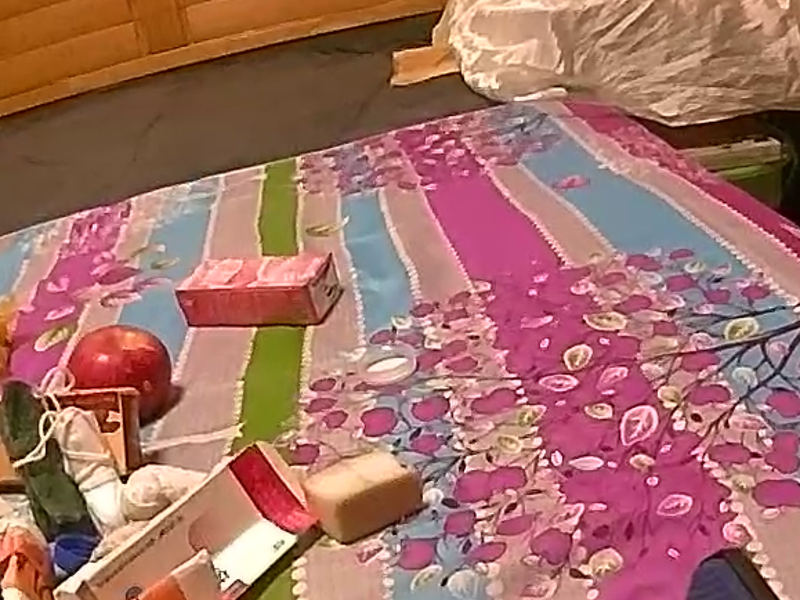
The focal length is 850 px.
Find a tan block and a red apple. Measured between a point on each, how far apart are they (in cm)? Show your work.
Tan block: pixel (366, 494), depth: about 43.4 cm
Red apple: pixel (120, 362), depth: about 59.3 cm
Gap across the image: about 18.0 cm
Depth gap = 59.3 - 43.4 = 15.9 cm
Distance = sqrt(gap across the image^2 + depth gap^2) = sqrt(18.0^2 + 15.9^2) = 24.0 cm
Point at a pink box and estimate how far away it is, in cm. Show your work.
Pixel: (259, 289)
Edges: (177, 291), (340, 289)
Span in pixels = sqrt((340 - 177)^2 + (291 - 289)^2) = 163 px
Actual span: about 14.3 cm
Depth = focal length * actual span / span in pixels = 850 * 14.3 / 163 = 74.6 cm
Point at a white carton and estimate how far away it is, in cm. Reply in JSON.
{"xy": [194, 535], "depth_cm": 41.9}
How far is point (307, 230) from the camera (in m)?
0.895
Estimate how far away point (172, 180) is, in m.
1.206
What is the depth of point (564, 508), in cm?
41.6
